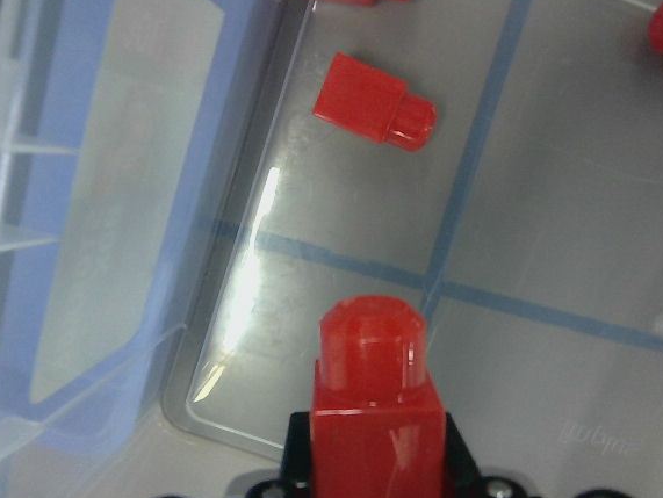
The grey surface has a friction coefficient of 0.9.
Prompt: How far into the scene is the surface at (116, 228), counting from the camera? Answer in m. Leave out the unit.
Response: 0.199

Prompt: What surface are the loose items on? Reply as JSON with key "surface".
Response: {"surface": "grey tray with blue lines"}

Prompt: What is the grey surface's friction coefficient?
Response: The grey surface's friction coefficient is 0.9.

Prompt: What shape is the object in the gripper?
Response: Boxy with a narrower rounded knob

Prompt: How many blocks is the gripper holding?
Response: Just one

